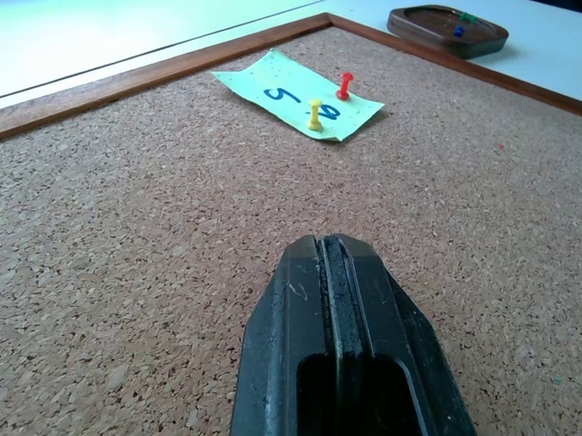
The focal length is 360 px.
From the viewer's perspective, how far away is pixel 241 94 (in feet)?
0.600

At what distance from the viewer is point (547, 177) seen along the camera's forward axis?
0.165m

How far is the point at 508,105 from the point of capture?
0.216 m

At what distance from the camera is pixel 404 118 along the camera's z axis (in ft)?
0.622

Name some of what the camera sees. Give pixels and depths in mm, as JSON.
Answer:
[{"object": "red pushpin", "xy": [346, 86], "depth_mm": 188}, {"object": "yellow pushpin", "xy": [314, 116], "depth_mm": 167}]

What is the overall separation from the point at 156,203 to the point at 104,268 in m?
0.030

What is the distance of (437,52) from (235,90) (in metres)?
0.167

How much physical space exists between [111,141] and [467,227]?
0.485 ft

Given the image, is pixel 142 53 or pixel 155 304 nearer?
pixel 155 304

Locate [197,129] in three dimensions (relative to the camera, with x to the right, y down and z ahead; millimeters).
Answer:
(-43, -42, 160)

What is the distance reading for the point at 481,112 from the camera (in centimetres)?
20.6

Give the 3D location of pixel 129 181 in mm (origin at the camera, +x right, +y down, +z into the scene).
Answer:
(-61, -15, 132)

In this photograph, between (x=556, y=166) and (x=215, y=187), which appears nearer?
(x=215, y=187)

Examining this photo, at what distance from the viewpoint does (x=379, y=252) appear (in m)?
0.121

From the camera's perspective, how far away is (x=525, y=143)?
18.6 centimetres

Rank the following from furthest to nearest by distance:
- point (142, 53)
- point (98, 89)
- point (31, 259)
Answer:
1. point (142, 53)
2. point (98, 89)
3. point (31, 259)

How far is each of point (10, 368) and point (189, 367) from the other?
0.042 m

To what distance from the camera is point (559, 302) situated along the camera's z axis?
115mm
